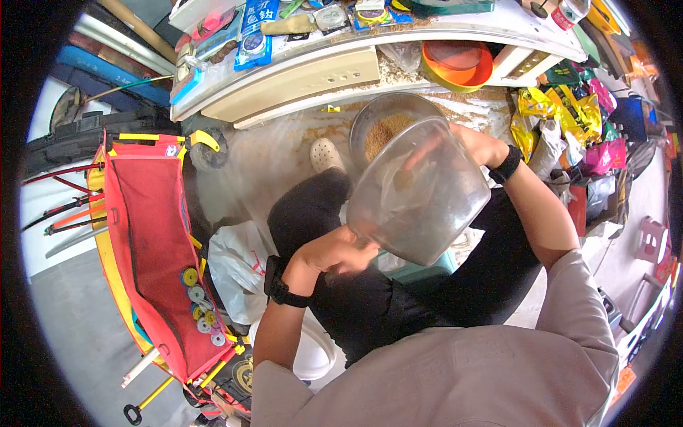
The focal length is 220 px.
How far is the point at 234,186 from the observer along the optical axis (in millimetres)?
876

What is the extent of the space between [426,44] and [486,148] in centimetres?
54.4

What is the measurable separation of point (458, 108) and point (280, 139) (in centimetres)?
71.8

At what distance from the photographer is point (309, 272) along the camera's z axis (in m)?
0.314

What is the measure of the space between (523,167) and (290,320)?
414mm

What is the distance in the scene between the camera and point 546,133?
1.756 ft

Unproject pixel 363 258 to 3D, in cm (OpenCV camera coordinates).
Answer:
(1.3, 6.8, 29.8)

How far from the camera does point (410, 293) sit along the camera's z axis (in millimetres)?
411

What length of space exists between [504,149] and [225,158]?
104.0 centimetres

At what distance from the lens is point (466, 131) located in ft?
0.824

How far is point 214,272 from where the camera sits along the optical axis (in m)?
0.791

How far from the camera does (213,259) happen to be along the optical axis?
2.410 ft

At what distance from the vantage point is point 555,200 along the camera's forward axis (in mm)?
222

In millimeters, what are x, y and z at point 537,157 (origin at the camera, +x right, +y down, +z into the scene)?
(717, -201, 604)

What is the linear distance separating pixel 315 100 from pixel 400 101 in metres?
0.305

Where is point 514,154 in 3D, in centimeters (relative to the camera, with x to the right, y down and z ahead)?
(22.4, -7.6, 23.4)

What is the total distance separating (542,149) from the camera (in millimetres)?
576

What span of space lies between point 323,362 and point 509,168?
2.720 ft
